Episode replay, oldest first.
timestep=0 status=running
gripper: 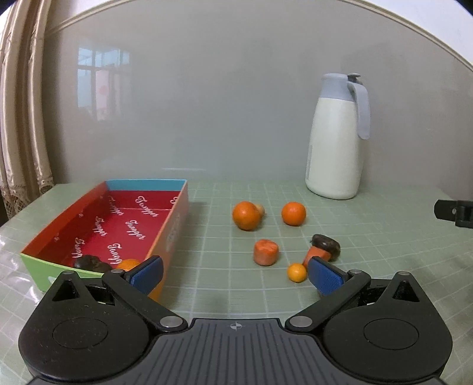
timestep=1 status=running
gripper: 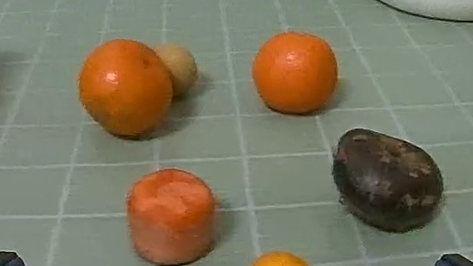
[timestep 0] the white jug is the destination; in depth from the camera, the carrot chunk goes farther
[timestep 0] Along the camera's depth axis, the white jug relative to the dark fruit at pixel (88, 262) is farther.
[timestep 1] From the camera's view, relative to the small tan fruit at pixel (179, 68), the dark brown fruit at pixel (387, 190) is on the right.
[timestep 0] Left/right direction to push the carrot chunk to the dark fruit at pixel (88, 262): left.
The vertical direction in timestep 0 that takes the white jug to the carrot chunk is down.
